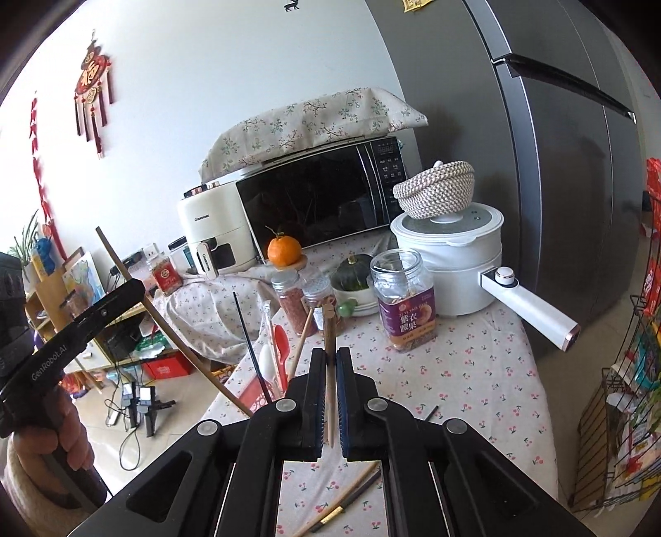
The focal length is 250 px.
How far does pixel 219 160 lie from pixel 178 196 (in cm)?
52.2

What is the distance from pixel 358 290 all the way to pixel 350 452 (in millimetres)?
457

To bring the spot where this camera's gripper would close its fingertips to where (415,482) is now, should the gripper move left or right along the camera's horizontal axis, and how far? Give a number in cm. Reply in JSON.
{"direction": "right", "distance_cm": 1.8}

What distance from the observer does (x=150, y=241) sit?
0.954 meters

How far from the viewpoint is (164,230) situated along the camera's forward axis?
94.1 centimetres

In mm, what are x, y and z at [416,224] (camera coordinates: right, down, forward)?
(164, -129, 468)

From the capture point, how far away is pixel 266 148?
537 mm

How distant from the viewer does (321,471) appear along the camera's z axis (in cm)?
28.5

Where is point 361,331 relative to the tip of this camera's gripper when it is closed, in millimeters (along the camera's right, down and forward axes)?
(60, 50, 395)

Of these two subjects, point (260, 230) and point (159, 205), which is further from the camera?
point (159, 205)

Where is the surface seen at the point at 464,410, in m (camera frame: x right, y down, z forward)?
(0.190, 0.173, 0.303)

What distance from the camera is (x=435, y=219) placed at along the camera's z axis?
0.453 m

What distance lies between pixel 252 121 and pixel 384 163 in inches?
14.08

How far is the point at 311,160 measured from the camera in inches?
23.00

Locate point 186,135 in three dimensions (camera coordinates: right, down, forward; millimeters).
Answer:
(-588, -626, 763)

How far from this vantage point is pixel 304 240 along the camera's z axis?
2.281ft

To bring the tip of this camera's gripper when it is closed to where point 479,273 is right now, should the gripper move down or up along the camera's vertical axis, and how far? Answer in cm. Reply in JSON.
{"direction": "up", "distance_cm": 6.7}

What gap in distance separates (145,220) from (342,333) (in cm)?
103.8

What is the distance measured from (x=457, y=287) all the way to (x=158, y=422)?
1174mm

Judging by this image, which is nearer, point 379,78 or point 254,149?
point 254,149

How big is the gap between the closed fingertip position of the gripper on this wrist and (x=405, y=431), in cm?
6.9

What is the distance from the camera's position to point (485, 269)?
0.393 metres

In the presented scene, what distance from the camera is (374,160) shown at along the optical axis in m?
0.589

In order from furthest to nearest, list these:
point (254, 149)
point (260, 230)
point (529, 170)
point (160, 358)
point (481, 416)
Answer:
1. point (160, 358)
2. point (260, 230)
3. point (254, 149)
4. point (529, 170)
5. point (481, 416)

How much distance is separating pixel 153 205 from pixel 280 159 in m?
0.722

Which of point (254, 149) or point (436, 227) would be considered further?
point (254, 149)

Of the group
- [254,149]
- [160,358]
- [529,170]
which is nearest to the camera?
[529,170]
